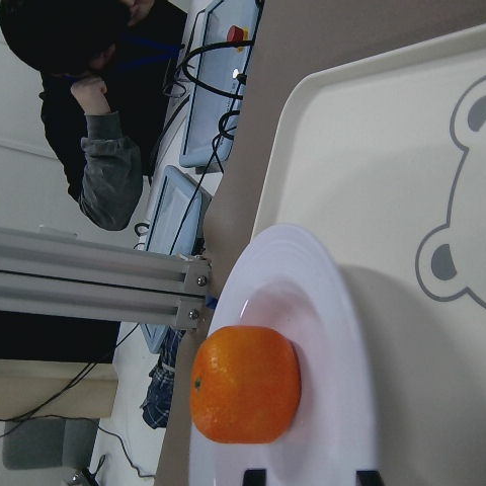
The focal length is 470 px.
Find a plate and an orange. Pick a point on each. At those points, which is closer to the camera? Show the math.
Plate: at (285, 286), depth ≈ 27.3 cm
Orange: at (246, 387), depth ≈ 24.3 cm
Compare the depths: 24.3 < 27.3
Answer: orange
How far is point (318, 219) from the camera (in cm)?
30.5
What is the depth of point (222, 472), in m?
0.312
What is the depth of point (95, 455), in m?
1.110
